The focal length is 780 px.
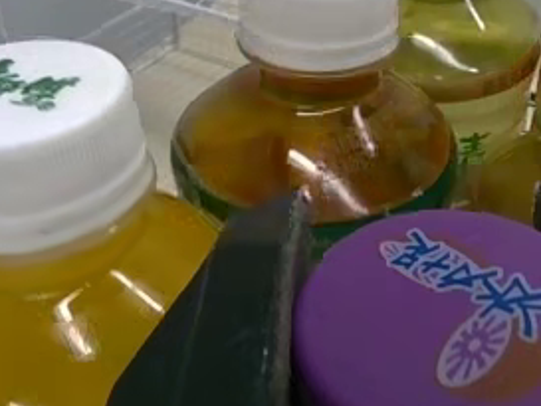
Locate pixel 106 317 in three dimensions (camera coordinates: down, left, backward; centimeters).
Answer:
(1.6, 2.3, -11.8)

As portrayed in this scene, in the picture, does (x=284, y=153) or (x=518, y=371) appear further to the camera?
(x=284, y=153)

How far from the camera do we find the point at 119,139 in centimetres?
11.1

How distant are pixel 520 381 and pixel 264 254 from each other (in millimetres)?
27

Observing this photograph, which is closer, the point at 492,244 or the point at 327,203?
the point at 492,244

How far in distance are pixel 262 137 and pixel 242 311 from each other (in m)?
0.087

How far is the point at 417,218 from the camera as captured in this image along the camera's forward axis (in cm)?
8.2

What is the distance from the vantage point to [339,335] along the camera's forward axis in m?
0.071

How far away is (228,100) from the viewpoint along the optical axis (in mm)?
160

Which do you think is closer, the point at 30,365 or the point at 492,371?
the point at 492,371

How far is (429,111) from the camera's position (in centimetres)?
16.6

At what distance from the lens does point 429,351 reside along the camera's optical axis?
0.068m

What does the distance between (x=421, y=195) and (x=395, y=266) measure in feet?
0.269

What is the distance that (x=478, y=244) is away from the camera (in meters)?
0.076

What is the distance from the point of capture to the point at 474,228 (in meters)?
0.078

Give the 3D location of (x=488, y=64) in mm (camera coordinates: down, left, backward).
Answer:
(-36, -56, -196)

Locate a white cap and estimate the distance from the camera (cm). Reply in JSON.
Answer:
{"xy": [24, 157], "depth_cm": 10.2}
